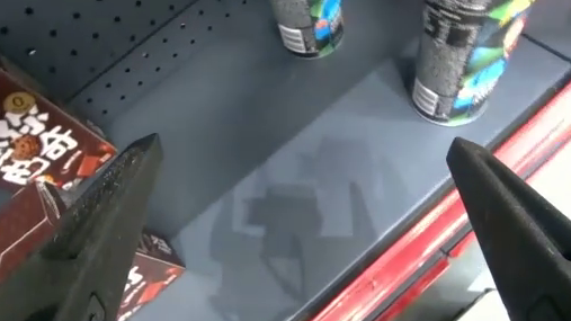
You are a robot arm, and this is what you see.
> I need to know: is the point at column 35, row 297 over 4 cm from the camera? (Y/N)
Y
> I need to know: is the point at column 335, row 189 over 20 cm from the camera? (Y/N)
Y
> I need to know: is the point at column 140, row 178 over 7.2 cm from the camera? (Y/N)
Y
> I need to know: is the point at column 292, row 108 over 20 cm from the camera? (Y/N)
Y
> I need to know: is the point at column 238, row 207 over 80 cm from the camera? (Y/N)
N
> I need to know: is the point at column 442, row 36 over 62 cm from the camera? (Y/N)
N
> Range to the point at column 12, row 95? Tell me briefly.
Close to 27.6 cm.
